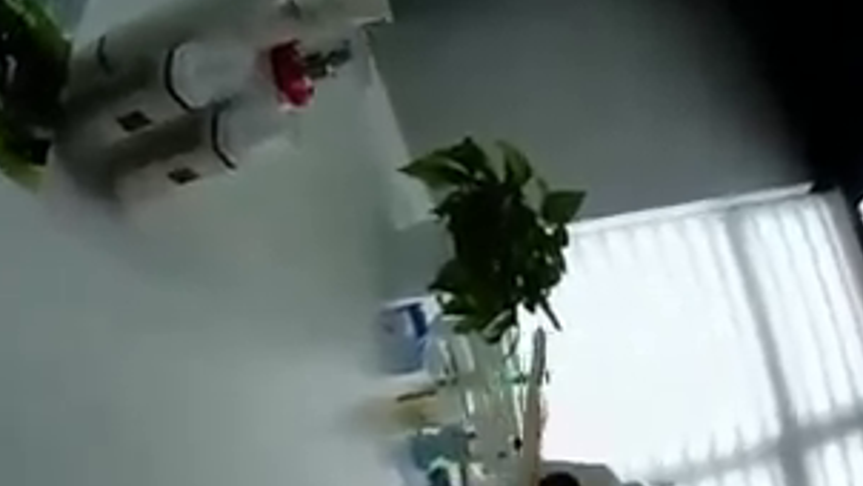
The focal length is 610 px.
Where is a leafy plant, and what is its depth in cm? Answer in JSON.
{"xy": [495, 230], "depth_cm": 105.2}
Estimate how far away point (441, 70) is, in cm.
283.1
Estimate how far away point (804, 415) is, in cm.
235.8
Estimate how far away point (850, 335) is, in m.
2.44
